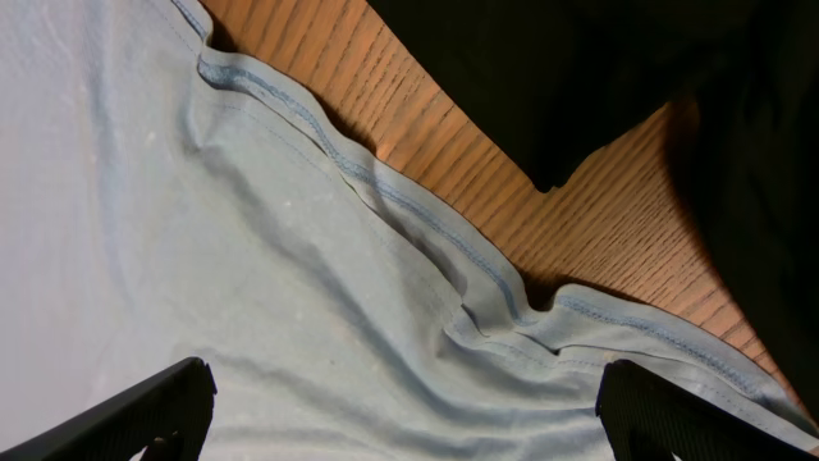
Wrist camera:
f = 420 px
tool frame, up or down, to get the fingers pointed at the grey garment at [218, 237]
down
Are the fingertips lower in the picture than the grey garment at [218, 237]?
yes
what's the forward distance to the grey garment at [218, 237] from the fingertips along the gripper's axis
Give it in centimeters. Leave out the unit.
14
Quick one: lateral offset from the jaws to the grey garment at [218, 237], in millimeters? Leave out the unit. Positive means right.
-110
